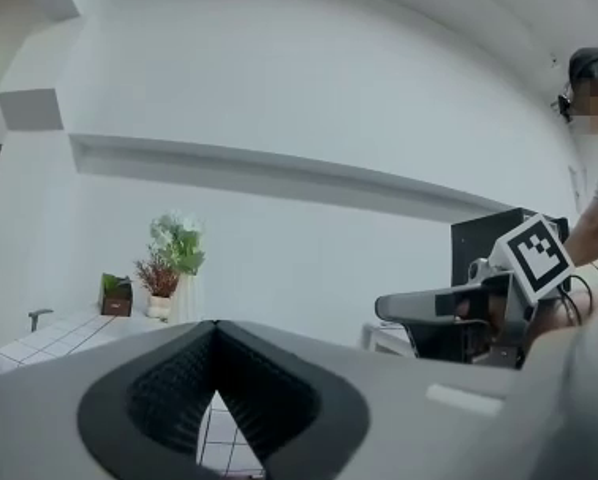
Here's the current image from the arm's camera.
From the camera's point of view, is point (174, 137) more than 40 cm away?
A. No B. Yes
B
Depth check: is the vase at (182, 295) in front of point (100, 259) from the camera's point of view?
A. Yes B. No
A
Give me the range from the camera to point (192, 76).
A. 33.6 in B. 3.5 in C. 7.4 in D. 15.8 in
A
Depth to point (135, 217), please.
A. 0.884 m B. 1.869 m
A
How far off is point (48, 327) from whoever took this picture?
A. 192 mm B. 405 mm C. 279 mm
B
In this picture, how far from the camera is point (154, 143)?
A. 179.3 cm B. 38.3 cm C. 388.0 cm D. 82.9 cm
D
